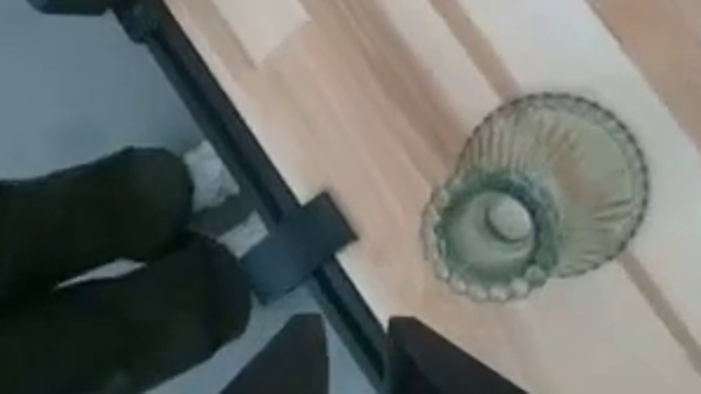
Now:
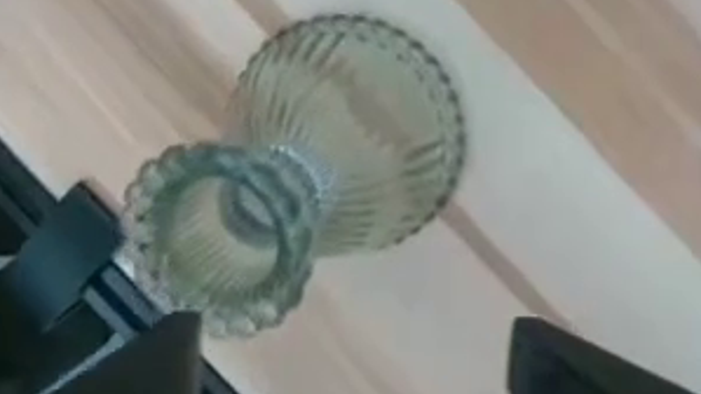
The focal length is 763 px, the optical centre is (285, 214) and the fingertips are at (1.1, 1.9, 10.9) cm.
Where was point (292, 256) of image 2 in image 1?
[551, 252]
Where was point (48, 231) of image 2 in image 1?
[286, 227]
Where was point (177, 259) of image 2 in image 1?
[451, 245]
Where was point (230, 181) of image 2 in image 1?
[501, 197]
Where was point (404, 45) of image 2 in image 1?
[613, 125]
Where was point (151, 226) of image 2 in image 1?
[440, 218]
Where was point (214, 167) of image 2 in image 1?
[502, 183]
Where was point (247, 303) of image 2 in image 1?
[501, 281]
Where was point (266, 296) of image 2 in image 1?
[520, 278]
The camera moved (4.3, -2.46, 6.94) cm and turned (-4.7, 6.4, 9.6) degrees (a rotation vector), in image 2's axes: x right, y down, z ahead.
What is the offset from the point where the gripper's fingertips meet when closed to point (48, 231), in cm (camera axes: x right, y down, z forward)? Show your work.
Match in image 1: (286, 227)
Lens distortion: small
With the camera's turn undone = (286, 227) rotated by (4.7, -6.4, -9.6) degrees = (198, 171)
Disparity in x = 198 - 48 = 150 px
Pixels from centre = 198 - 285 = -87 px
Depth = (focal length × move right - pixels from centre × move ahead) / disparity = (763 × 4.3 - (-87) × 6.94) / 150 = (3280.9 - (-603.78)) / 150 = 3884.68 / 150 = 25.9 cm
Right of the camera = (x - centre x) × depth / focal length = (48 - 285) × 25.9 / 763 = -8.0 cm
Down from the camera = (y - centre y) × depth / focal length = (231 - 214) × 25.9 / 763 = 0.6 cm
Offset = (right, down, depth) - fingertips = (-8.0, 0.6, 25.9) - (1.1, 1.9, 10.9) = (-9.1, -1.3, 15.0) cm
Would closing now pinch that exact spot? no
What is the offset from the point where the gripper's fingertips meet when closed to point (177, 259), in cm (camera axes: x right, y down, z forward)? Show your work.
Match in image 1: (451, 245)
Lens distortion: small
With the camera's turn undone = (451, 245) rotated by (4.7, -6.4, -9.6) degrees = (362, 162)
Disparity in x = 362 - 177 = 185 px
Pixels from centre = 362 - 285 = 77 px
Depth = (focal length × move right - pixels from centre × move ahead) / disparity = (763 × 4.3 - 77 × 6.94) / 185 = (3280.9 - 534.38) / 185 = 2746.52 / 185 = 14.8 cm
Right of the camera = (x - centre x) × depth / focal length = (177 - 285) × 14.8 / 763 = -2.1 cm
Down from the camera = (y - centre y) × depth / focal length = (259 - 214) × 14.8 / 763 = 0.9 cm
Offset = (right, down, depth) - fingertips = (-2.1, 0.9, 14.8) - (1.1, 1.9, 10.9) = (-3.2, -1.0, 3.9) cm
Would closing now pinch that exact spot? no
